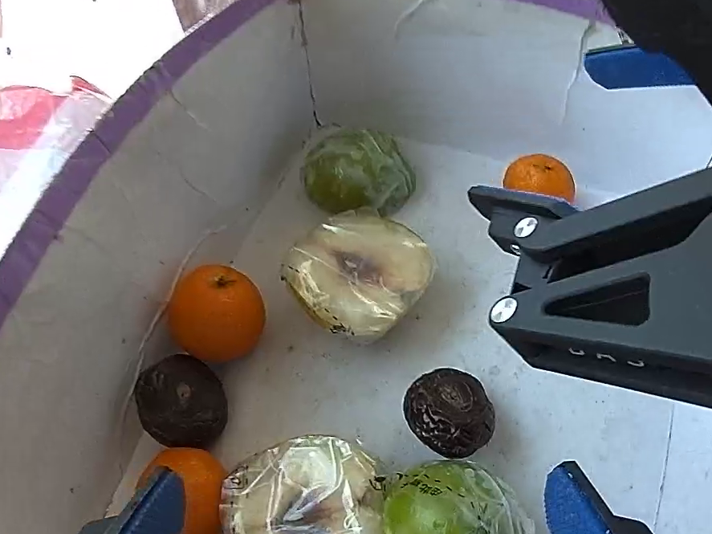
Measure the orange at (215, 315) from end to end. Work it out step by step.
True size ≈ 4.2 cm
Opposite edges: (195, 357), (238, 270)
Apparent size = √((238 − 195)² + (357 − 270)²) = 97 px
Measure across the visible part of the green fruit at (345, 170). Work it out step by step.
True size ≈ 6.0 cm
Opposite edges: (302, 169), (414, 173)
Apparent size = √((414 − 302)² + (173 − 169)²) = 112 px
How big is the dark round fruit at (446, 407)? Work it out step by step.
True size ≈ 3.7 cm
Opposite edges: (424, 374), (475, 451)
Apparent size = √((475 − 424)² + (451 − 374)²) = 92 px
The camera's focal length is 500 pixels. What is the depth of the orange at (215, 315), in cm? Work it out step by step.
Depth = focal length × true size ÷ apparent size = 500 × 4.2 ÷ 97 = 21.6 cm
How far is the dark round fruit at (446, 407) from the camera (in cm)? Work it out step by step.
Depth = focal length × true size ÷ apparent size = 500 × 3.7 ÷ 92 = 20.1 cm
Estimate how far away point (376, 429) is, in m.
0.210
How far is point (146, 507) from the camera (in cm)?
9.1
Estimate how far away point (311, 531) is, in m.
0.161
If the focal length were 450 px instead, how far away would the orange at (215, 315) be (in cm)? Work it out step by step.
Depth = focal length × true size ÷ apparent size = 450 × 4.2 ÷ 97 = 19.5 cm
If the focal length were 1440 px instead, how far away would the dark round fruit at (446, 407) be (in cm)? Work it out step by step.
Depth = focal length × true size ÷ apparent size = 1440 × 3.7 ÷ 92 = 57.9 cm
